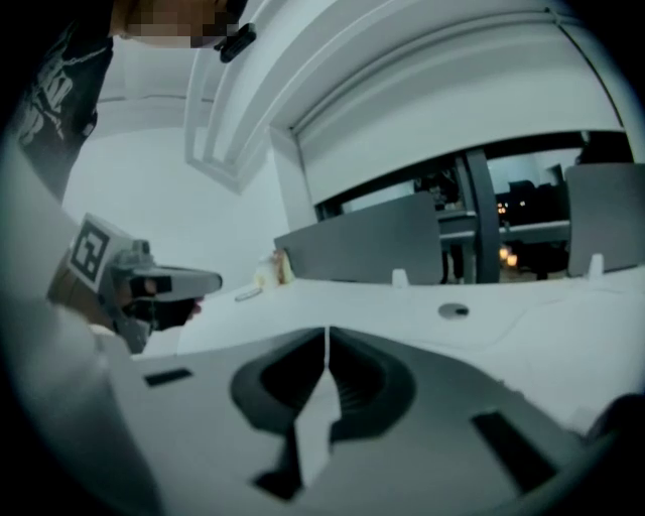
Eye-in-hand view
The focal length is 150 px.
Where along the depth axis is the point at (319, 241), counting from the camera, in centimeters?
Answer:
60.9
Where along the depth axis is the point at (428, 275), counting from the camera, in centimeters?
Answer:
35.5
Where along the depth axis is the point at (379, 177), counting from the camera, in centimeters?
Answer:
73.2
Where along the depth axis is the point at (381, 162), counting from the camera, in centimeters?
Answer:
62.5
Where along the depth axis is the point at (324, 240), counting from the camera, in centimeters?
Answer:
59.2
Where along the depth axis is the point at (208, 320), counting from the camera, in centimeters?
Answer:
48.1
